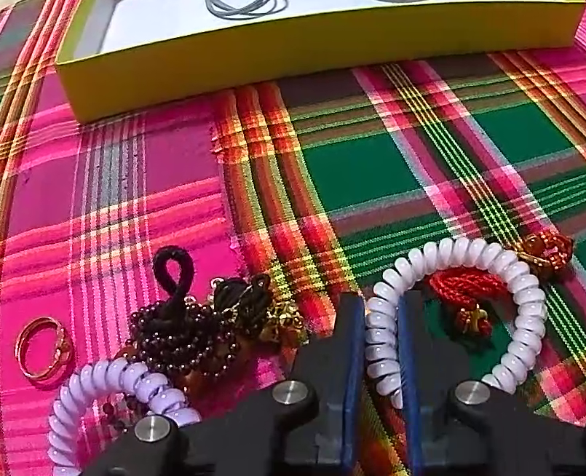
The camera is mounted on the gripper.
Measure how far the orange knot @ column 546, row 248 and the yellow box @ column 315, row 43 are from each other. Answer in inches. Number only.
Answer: 5.1
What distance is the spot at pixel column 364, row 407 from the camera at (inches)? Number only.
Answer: 4.6
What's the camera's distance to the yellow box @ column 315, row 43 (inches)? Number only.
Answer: 7.3
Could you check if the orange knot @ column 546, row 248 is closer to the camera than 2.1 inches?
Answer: nope
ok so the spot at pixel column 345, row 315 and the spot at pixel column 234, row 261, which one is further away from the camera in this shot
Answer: spot at pixel column 234, row 261
